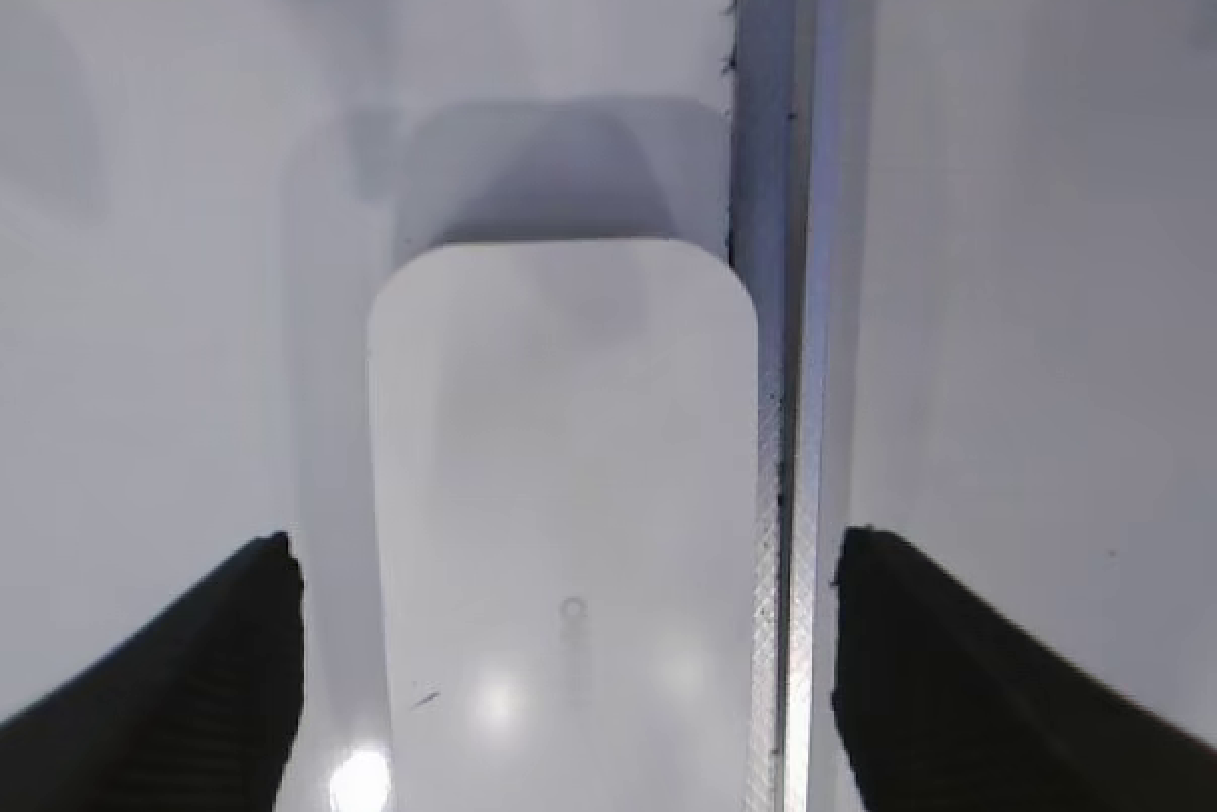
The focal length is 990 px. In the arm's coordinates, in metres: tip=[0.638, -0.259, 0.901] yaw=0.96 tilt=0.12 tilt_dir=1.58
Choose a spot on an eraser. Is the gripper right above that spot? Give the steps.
Eraser: pixel (563, 406)
Spot straight below the gripper: (536, 444)
Gap right in the picture ≈ 0.004 m
Gap up in the picture ≈ 0.006 m
Picture right, in the arm's axes = (cos(yaw), sin(yaw)) = (cos(0.96), sin(0.96)) = (0.574, 0.819)
Picture up, in the arm's axes = (-sin(yaw), cos(yaw)) = (-0.819, 0.574)
Move = gap right * picture right + gap up * picture up = 0.004 * (0.574, 0.819) + 0.006 * (-0.819, 0.574) = (-0.003, 0.007) m
New position = tip + move = (0.638, -0.259) + (-0.003, 0.007) = (0.635, -0.252) m
Length of the move = sqrt((-0.003)^2 + 0.007^2) = 0.008 m
Lined up (within 0.02 m)? 0.008 < 0.02, so yes
